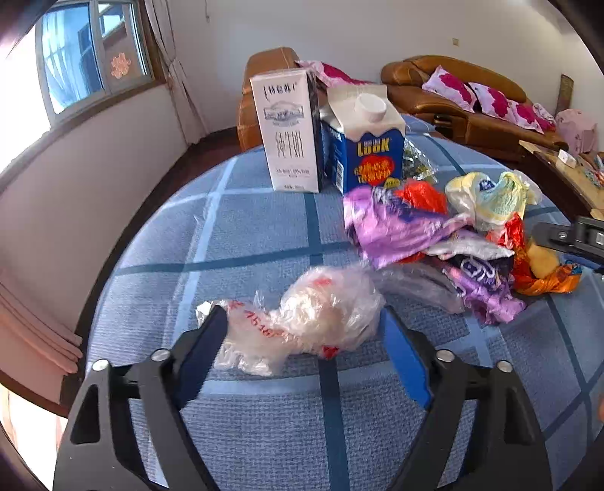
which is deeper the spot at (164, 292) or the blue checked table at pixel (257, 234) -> My answer is the blue checked table at pixel (257, 234).
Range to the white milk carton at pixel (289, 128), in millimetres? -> It's 201 mm away.
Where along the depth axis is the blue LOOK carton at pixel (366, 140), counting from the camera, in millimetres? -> Approximately 197 mm.
